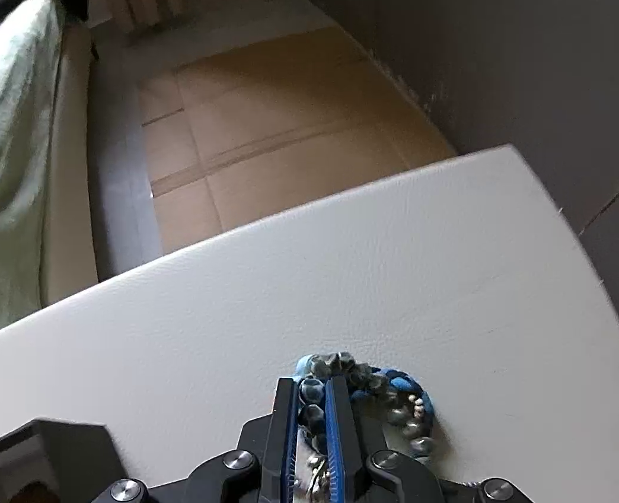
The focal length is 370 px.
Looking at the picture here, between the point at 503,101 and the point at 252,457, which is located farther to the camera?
the point at 503,101

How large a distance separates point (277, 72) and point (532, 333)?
96.6 cm

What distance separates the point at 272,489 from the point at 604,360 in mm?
203

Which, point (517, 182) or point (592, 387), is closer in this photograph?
point (592, 387)

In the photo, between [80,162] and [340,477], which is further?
[80,162]

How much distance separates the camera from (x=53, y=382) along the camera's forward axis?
0.16 metres

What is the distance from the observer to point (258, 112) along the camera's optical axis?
2.821ft

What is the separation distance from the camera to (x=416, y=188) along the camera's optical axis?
0.684ft

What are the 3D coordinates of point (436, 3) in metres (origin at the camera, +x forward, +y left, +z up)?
(0.622, -0.268, 0.546)

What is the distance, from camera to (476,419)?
0.15 metres

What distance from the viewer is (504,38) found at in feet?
1.67

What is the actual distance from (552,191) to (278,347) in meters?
0.61

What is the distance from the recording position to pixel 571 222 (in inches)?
20.60

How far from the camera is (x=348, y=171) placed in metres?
0.77

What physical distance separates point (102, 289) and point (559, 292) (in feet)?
0.87

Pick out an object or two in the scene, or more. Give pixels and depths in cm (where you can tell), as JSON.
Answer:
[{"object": "dark wall", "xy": [572, 30]}, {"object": "black open box", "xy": [25, 476], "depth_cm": 9.5}, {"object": "white table", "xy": [364, 273], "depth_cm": 18.6}, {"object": "dark bead bracelet", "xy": [313, 410]}]

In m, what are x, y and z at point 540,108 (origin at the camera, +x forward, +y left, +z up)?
(0.506, -0.394, 0.259)

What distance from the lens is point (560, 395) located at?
151mm
